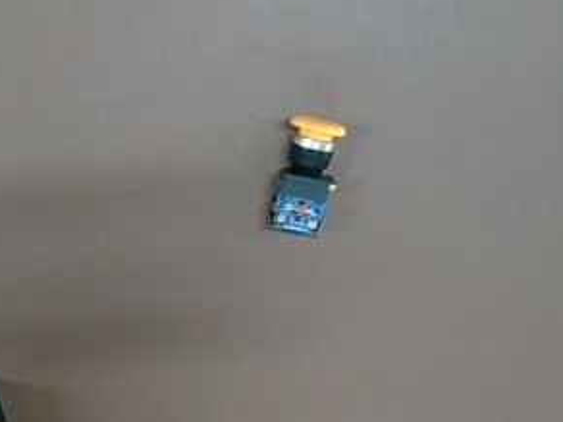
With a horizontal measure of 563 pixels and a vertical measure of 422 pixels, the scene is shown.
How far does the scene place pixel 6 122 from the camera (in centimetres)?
51.7

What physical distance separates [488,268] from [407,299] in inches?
2.48

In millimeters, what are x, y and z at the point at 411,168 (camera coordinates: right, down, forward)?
(91, -29, 544)

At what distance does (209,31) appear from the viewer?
20.33 inches

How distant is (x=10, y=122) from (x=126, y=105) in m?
0.083

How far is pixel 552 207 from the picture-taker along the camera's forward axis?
55.7 cm

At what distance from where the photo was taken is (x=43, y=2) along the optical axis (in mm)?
505

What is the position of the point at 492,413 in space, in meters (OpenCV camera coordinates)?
(0.164, 0.159, 0.585)

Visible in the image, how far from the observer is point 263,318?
0.557 meters

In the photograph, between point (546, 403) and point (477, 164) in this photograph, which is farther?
point (546, 403)

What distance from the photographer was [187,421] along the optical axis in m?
0.568

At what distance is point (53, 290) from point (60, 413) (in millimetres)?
101

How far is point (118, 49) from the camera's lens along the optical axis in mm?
514

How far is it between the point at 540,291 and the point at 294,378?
195 millimetres

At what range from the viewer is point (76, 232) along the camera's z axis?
0.534 m

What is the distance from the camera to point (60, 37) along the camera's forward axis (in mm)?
510

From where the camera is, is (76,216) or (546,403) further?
(546,403)

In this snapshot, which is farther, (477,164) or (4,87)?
(477,164)

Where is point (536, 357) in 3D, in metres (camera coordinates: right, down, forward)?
(0.195, 0.113, 0.578)

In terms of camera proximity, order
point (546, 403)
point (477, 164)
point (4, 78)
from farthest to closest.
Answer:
1. point (546, 403)
2. point (477, 164)
3. point (4, 78)

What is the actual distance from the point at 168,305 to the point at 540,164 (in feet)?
0.940

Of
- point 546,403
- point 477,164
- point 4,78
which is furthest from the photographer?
point 546,403

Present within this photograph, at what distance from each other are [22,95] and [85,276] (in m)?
0.136
